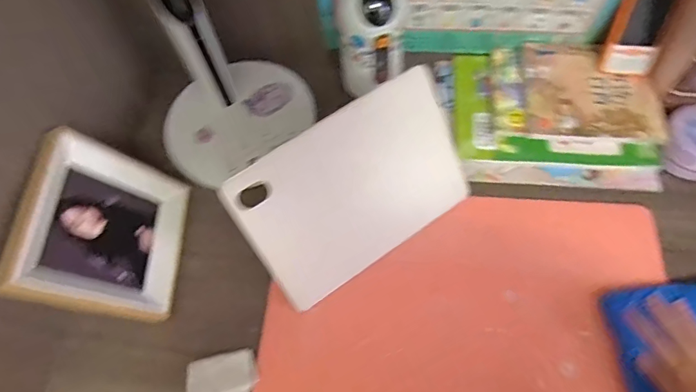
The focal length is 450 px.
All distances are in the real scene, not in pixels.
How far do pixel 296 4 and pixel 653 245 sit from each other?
0.56 meters

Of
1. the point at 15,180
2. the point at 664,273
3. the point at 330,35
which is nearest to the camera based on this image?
the point at 15,180

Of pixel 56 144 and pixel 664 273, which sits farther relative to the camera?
pixel 664 273

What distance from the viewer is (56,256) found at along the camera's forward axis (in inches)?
18.57

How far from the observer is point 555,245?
0.56 metres

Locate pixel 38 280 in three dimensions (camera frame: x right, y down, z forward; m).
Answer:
(-0.304, 0.083, 0.444)

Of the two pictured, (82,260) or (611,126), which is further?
(611,126)

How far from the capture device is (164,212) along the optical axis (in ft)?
1.92

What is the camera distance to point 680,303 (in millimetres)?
505

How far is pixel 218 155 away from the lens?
64.7 centimetres

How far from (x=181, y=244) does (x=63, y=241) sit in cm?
13.5

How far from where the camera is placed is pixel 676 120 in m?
0.57

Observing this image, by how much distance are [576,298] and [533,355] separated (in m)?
0.09

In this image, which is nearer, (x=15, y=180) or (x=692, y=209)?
(x=15, y=180)

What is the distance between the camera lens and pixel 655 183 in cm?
58.5

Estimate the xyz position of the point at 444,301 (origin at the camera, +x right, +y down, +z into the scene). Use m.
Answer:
(0.118, 0.129, 0.556)

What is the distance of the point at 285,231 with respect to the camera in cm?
50.0

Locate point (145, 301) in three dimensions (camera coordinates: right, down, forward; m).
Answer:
(-0.240, 0.124, 0.535)

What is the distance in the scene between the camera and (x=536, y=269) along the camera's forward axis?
54.1 centimetres

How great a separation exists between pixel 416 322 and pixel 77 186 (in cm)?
42.8

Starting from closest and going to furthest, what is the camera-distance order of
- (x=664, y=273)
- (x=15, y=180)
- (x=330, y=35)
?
(x=15, y=180) → (x=664, y=273) → (x=330, y=35)

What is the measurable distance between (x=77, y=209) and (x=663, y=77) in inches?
29.05

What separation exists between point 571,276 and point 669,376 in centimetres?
13.2
